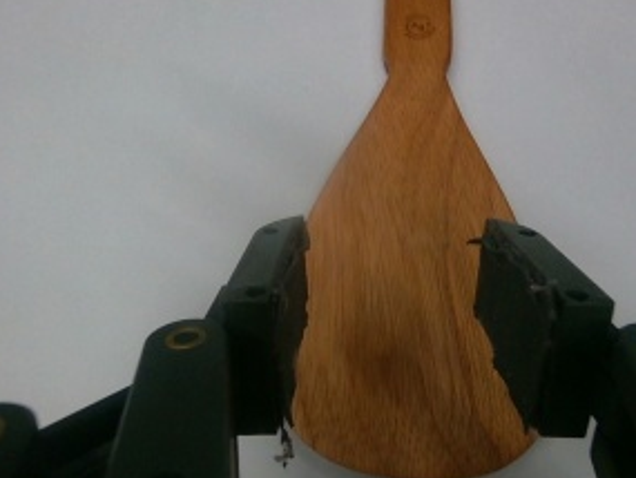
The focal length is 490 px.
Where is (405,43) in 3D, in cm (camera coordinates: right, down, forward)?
(3.1, -6.9, 17.0)

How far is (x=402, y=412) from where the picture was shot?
0.13m

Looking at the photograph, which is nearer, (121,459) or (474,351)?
(121,459)

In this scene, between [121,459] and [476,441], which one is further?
[476,441]

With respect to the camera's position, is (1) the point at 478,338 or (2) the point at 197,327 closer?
(2) the point at 197,327

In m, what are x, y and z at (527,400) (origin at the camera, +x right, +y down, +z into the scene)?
(0.035, 0.027, 0.079)

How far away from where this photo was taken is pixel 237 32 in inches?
7.19

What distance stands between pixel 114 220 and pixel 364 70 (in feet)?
0.33

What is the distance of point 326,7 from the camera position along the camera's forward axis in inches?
7.32

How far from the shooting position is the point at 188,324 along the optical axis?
75mm

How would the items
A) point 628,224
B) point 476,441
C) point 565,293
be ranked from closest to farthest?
1. point 565,293
2. point 476,441
3. point 628,224

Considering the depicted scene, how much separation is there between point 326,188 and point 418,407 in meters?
0.07

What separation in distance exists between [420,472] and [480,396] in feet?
0.08

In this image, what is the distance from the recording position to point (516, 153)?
0.526 ft

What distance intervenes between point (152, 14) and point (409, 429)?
173 mm

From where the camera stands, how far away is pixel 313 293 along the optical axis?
0.14m

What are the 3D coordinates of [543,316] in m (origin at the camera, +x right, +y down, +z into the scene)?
(0.035, 0.012, 0.073)

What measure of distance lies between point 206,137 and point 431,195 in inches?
3.07

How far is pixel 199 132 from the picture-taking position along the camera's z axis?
16.7 cm

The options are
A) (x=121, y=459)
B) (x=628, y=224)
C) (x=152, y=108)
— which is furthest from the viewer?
(x=152, y=108)

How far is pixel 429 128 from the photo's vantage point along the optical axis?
0.16 metres

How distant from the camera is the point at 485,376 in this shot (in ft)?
0.42
